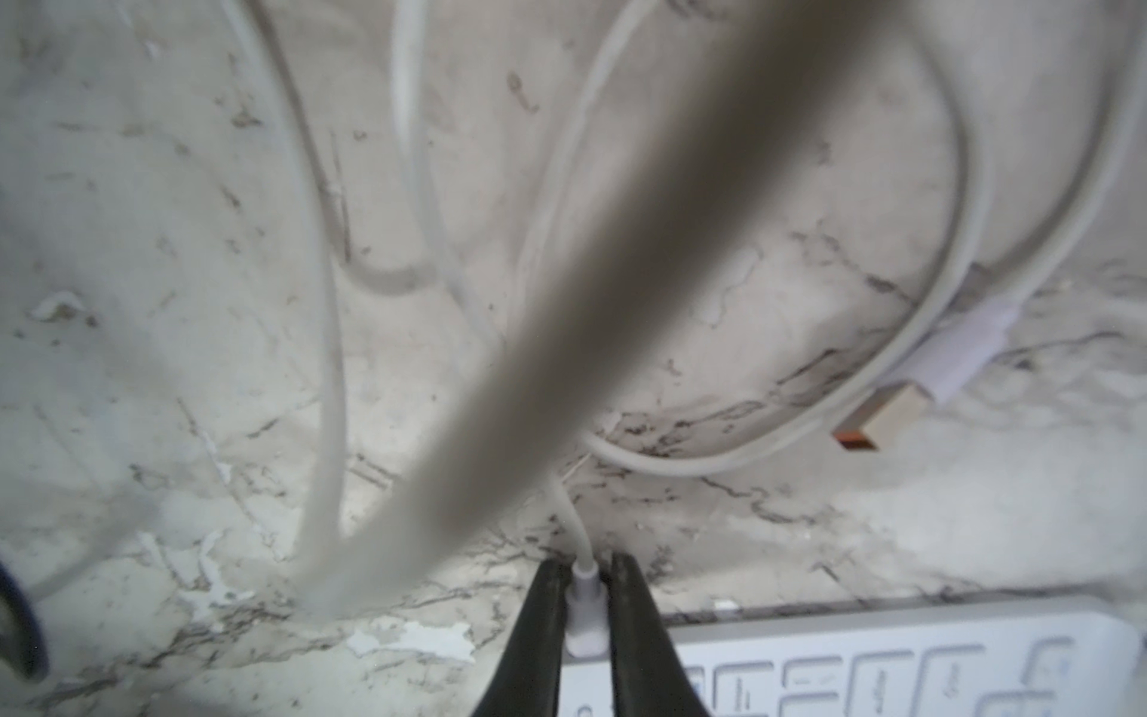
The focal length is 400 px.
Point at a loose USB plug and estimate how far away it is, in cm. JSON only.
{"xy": [863, 423], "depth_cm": 8.2}
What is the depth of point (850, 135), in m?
0.069
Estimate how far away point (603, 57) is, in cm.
6.6
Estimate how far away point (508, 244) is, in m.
0.075
